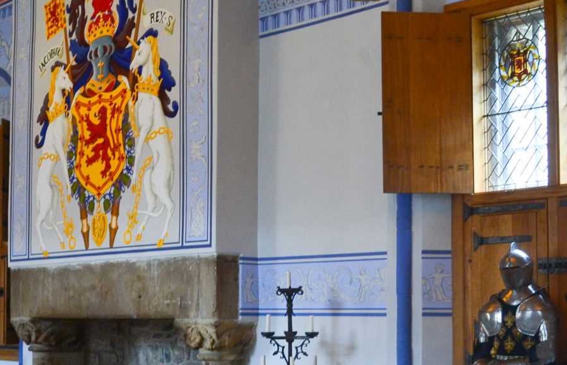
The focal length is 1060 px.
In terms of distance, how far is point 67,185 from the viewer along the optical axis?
29.1 ft

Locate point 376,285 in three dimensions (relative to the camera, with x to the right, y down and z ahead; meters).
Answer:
(0.60, 0.67, 6.87)

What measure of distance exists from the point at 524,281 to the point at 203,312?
2.52m

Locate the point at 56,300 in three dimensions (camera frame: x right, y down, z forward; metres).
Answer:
(-1.87, 0.98, 8.84)

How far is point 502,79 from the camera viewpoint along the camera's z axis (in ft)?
22.0

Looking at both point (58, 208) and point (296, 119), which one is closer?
point (296, 119)

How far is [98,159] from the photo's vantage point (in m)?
8.54

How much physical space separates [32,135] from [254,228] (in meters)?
2.67

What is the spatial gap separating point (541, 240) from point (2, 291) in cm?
625

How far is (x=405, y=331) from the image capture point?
6.69m

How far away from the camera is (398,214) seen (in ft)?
22.2

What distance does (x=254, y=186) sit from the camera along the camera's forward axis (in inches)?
305

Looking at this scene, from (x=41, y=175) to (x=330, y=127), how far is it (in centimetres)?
307

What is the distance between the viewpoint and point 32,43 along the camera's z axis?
9.48m

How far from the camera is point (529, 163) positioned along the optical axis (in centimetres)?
651

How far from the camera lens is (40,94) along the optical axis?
9.30 metres

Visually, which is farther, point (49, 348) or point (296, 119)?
point (49, 348)

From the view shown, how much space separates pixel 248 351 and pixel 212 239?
872mm

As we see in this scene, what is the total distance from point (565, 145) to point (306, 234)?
1.96 meters

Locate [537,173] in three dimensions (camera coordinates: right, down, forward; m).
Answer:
(1.55, -0.05, 6.44)

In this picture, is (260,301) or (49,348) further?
(49,348)
